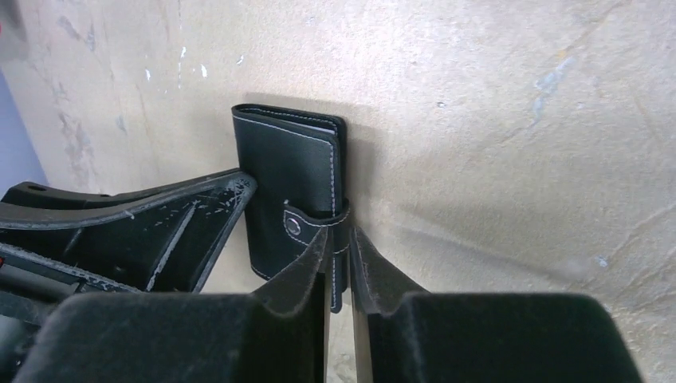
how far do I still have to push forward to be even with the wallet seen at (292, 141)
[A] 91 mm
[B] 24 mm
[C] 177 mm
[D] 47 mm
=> D
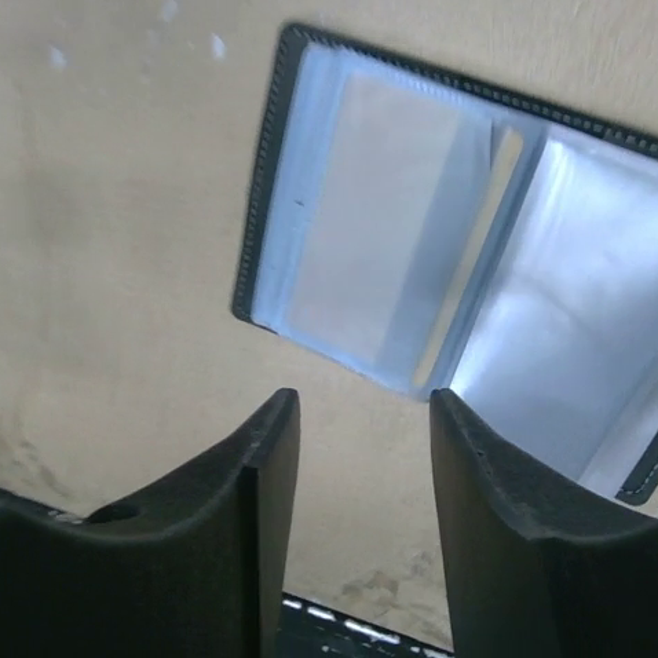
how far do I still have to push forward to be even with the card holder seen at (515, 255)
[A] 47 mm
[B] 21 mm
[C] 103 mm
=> A
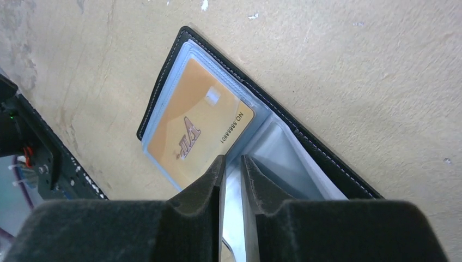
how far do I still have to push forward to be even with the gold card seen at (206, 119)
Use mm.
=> 19 mm.
